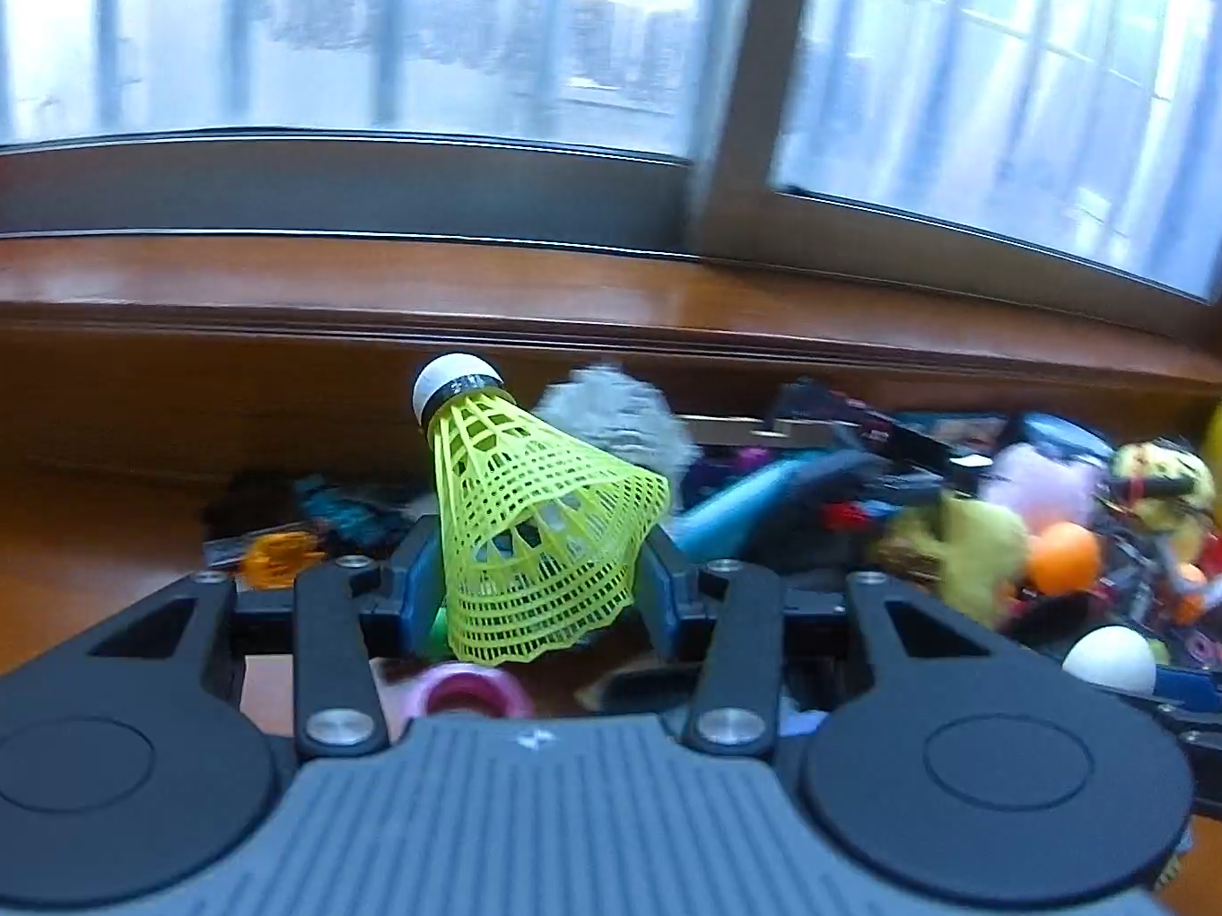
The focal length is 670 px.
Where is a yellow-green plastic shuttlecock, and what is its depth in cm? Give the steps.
Position in the image: (545, 521)
Endpoints: (440, 514), (666, 480)
Apparent size = √((666 - 440)² + (514 - 480)²) = 229 px
True size ≈ 4.9 cm
Distance = focal length · true size / apparent size = 670 · 4.9 / 229 = 14.3 cm
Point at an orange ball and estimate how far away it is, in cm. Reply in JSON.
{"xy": [1064, 557], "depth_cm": 24.8}
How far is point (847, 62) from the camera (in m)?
0.47
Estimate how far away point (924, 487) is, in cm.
25.9
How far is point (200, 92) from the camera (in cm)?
42.8
